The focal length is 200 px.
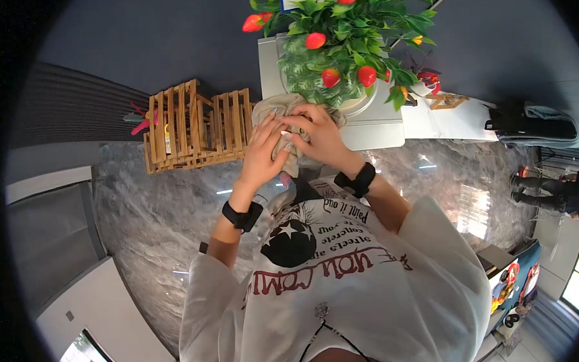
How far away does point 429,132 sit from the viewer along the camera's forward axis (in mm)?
795

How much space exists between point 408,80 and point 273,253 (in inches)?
11.26

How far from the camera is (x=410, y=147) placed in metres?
1.321

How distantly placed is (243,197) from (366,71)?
12.36 inches

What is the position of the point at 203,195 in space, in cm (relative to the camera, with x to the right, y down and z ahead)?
(-63.4, 9.8, 137.0)

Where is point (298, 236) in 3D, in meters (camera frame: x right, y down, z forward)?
(0.012, 0.083, 0.291)

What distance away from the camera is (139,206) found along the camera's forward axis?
55.45 inches

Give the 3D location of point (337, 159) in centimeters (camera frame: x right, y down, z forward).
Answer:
(8.7, -3.9, 35.2)

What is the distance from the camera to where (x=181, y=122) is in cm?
54.9

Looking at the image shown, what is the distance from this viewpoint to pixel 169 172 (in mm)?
1290

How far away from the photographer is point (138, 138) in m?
0.857

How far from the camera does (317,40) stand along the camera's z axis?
0.192 metres

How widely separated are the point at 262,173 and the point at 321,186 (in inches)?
6.09

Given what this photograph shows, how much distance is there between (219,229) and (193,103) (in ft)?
1.312

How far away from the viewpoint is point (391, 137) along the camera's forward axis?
399 mm

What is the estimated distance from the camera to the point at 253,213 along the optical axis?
443 mm
